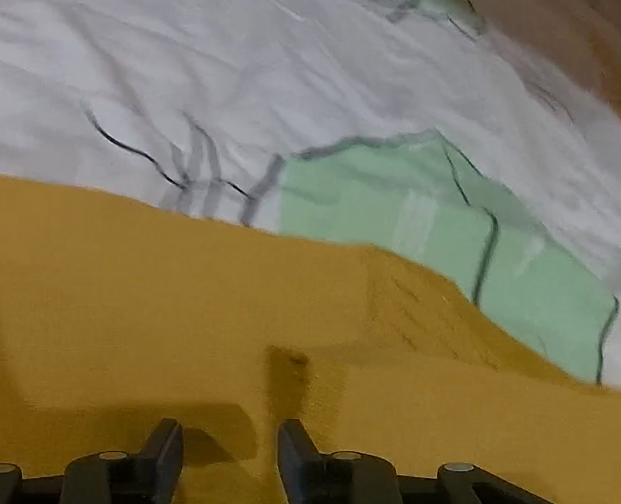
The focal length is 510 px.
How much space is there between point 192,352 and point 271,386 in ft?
0.101

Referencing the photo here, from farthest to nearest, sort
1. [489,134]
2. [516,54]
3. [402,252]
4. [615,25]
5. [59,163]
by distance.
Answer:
[615,25]
[516,54]
[489,134]
[402,252]
[59,163]

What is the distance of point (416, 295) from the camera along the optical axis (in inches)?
9.84

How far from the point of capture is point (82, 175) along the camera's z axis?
215 millimetres

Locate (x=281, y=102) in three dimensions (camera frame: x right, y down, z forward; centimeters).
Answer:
(-1.6, -9.4, 31.4)

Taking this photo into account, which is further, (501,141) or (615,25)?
(615,25)

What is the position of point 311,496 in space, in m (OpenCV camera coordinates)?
(0.001, 0.052, 0.100)

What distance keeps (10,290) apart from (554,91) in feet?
2.015

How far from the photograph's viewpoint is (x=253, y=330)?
0.191m

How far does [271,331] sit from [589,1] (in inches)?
41.36

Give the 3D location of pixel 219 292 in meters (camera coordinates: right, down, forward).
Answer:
(-0.035, 0.016, 0.198)

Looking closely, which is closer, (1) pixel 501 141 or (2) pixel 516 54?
(1) pixel 501 141

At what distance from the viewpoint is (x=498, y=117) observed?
0.429m

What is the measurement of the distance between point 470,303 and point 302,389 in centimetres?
12.3

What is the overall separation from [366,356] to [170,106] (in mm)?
174

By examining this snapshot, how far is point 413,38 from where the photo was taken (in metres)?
0.484

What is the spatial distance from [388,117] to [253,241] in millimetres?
178

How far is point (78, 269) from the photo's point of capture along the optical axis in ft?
0.575

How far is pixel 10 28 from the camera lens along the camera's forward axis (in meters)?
0.259

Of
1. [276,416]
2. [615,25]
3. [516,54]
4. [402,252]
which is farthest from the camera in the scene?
[615,25]

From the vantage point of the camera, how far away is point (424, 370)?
0.212m

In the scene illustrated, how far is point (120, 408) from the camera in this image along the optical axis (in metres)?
0.151

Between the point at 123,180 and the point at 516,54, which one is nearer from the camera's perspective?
the point at 123,180
